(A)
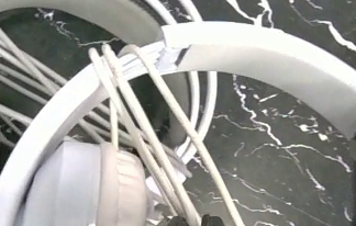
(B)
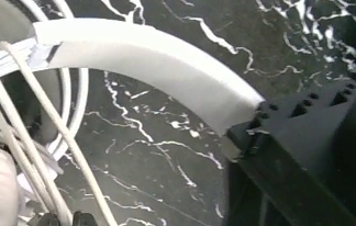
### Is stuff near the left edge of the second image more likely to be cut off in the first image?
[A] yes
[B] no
B

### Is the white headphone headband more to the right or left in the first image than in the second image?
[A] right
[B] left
A

